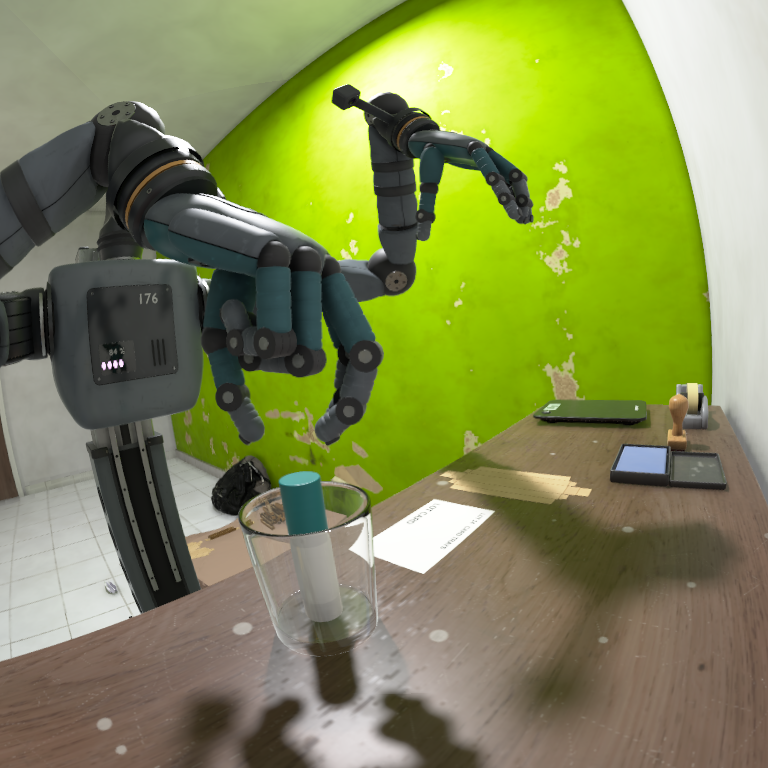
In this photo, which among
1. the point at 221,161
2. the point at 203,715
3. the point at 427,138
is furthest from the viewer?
the point at 221,161

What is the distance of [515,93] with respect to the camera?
1061 millimetres

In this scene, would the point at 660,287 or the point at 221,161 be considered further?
the point at 221,161

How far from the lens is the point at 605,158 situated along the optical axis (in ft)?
3.07

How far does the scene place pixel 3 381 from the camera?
2.33 metres

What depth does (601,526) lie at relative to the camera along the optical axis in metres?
0.31

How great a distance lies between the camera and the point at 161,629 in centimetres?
21.3

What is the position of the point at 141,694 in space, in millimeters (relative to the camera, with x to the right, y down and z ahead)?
(-142, 182, 149)

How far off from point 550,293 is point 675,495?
938 mm

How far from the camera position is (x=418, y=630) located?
0.22m

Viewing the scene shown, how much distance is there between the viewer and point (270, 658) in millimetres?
196

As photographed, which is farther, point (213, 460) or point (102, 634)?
point (213, 460)

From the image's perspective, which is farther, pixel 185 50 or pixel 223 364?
pixel 185 50

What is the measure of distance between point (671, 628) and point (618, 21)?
159.1cm

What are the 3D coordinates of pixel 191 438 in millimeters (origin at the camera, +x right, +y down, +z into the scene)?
(-1772, 502, 3316)

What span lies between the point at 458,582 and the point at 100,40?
2373mm

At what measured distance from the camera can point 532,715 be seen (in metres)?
0.14

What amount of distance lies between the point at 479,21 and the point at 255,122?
1.58 m

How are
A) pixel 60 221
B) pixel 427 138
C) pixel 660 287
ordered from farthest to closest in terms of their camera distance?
pixel 660 287
pixel 427 138
pixel 60 221

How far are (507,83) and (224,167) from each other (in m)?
2.08

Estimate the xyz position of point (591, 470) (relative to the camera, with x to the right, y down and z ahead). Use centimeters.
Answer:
(26.2, 10.9, 44.4)

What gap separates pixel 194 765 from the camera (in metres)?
0.11

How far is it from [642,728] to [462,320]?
1.34 meters
